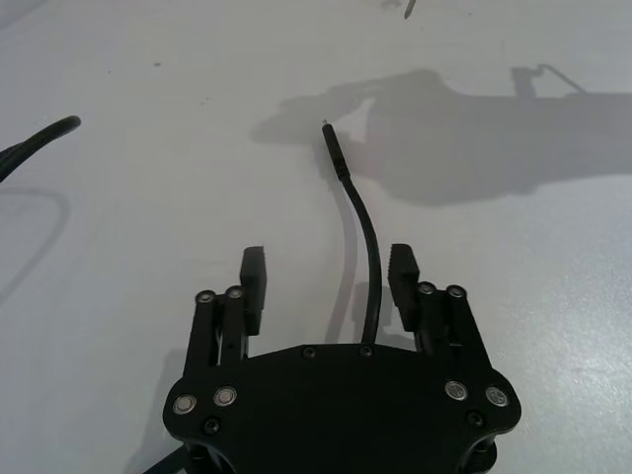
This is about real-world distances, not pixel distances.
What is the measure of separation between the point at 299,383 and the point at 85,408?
148 mm

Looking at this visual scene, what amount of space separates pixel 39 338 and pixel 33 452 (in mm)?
59

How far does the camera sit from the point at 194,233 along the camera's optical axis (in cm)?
24.4

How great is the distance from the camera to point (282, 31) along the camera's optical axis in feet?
1.153

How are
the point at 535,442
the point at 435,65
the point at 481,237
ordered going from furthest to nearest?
the point at 435,65 → the point at 481,237 → the point at 535,442

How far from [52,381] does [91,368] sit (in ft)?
0.065

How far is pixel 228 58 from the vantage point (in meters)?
0.339

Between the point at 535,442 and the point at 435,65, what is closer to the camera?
the point at 535,442

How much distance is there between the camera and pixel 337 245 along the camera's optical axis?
8.94 inches

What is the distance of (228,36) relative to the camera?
0.358m

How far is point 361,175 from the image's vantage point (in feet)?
0.827

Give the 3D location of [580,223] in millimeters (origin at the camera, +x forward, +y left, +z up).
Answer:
(216, -149, 8)

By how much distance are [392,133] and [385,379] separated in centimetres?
19.9

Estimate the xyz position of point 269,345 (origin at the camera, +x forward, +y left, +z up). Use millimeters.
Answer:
(199, 24, -55)

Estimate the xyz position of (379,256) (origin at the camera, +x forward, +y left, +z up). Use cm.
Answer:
(20.5, -3.4, -0.9)

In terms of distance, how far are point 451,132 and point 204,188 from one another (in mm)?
172

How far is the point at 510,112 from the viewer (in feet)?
0.880

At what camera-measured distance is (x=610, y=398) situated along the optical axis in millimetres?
168

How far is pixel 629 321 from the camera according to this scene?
0.607 feet

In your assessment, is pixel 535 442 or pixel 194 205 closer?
pixel 535 442

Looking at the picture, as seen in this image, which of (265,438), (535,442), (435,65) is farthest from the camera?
(435,65)

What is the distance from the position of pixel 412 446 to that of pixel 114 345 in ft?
0.584

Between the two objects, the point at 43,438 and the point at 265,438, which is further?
the point at 43,438
